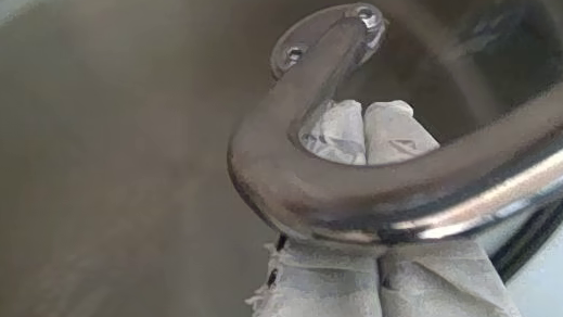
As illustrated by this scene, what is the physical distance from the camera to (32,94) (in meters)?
0.35

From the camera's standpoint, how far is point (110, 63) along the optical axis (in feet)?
1.19

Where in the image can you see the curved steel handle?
[540, 143]

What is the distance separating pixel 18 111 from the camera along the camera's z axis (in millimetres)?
347

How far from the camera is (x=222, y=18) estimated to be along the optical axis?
0.36 meters

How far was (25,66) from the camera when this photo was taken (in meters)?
0.36
